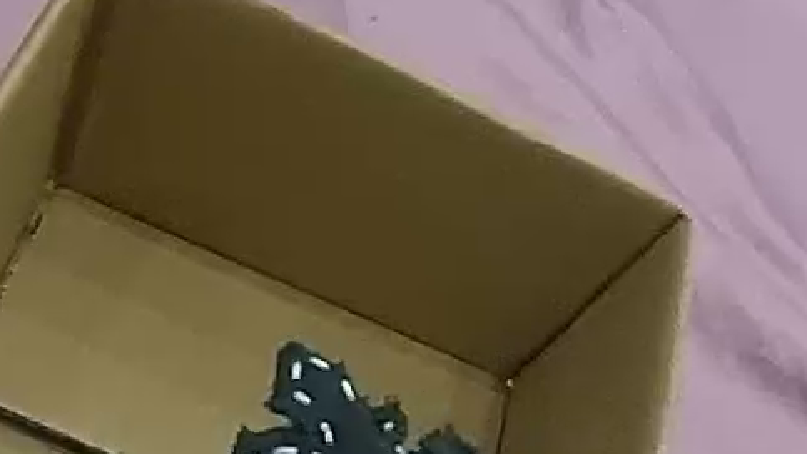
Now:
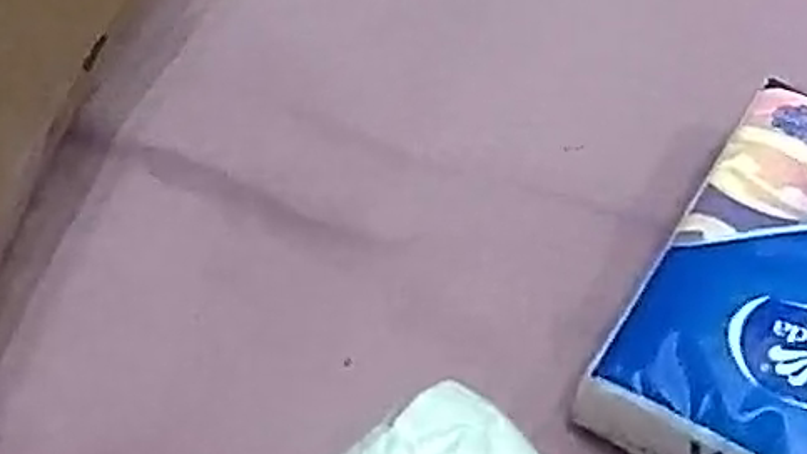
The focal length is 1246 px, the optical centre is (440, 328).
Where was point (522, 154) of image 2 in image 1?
out of view
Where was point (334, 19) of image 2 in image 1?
out of view
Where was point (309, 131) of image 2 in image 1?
out of view
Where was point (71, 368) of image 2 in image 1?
out of view
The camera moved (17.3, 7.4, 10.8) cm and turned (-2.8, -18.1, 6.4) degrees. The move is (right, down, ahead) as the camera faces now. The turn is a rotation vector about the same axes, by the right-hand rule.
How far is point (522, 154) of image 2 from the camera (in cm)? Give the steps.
Same point in image 1: out of view, so can't triangulate
Depth by eye: about 20.8 cm
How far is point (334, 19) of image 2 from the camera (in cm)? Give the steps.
Same point in image 1: out of view, so can't triangulate
Depth by eye: about 21.8 cm
